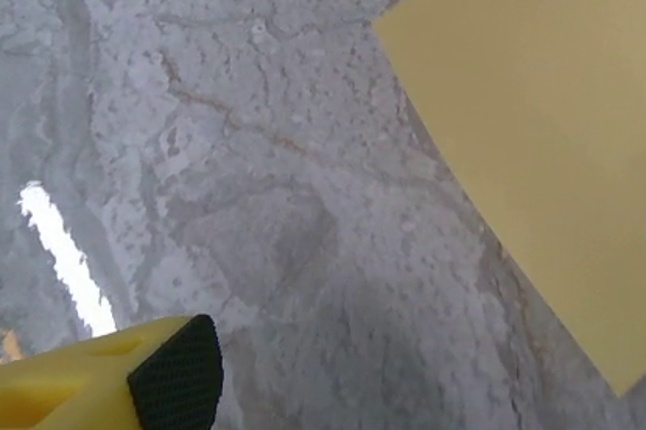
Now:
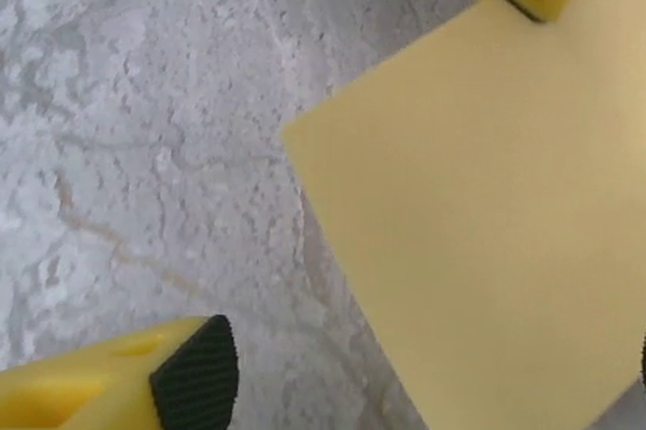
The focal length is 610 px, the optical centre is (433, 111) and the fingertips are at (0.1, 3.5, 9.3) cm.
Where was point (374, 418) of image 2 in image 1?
[494, 261]
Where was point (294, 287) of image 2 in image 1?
[402, 143]
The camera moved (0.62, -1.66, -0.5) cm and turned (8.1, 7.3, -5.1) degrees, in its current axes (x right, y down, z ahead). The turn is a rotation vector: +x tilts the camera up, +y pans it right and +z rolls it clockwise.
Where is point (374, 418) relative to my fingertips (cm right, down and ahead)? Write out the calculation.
Same point in image 1: (494, 261)
Lens distortion: small
With the camera's turn undone = (494, 261) rotated by (-8.1, -7.3, 5.1) degrees = (399, 357)
Disparity in y = 357 - 418 = -61 px
Pixels from centre = 357 - 111 = 246 px
Depth = (focal length * move down - pixels from centre * move ahead) / disparity = (610 * (-1.66) - 246 * (-0.5)) / (-61) = (-1012.6 - (-123)) / (-61) = -889.6 / (-61) = 14.6 cm
Right of the camera = (x - centre x) * depth / focal length = (374 - 433) * 14.6 / 610 = -1.4 cm
Down from the camera = (y - centre y) * depth / focal length = (418 - 111) * 14.6 / 610 = 7.3 cm
From the fingertips = (right, down, depth) - fingertips = (-1.4, 7.3, 14.6) - (0.1, 3.5, 9.3) = (-1.5, 3.8, 5.3) cm
Would closing now pinch that exact spot? no
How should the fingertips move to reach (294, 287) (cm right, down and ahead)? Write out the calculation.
Same point in image 1: (402, 143)
Lens distortion: small
With the camera's turn undone = (402, 143) rotated by (-8.1, -7.3, 5.1) degrees = (315, 225)
Disparity in y = 225 - 287 = -62 px
Pixels from centre = 225 - 111 = 114 px
Depth = (focal length * move down - pixels from centre * move ahead) / disparity = (610 * (-1.66) - 114 * (-0.5)) / (-62) = (-1012.6 - (-57)) / (-62) = -955.6 / (-62) = 15.4 cm
Right of the camera = (x - centre x) * depth / focal length = (294 - 433) * 15.4 / 610 = -3.5 cm
Down from the camera = (y - centre y) * depth / focal length = (287 - 111) * 15.4 / 610 = 4.4 cm
From the fingertips = (right, down, depth) - fingertips = (-3.5, 4.4, 15.4) - (0.1, 3.5, 9.3) = (-3.6, 0.9, 6.1) cm
Would closing now pinch that exact spot? no
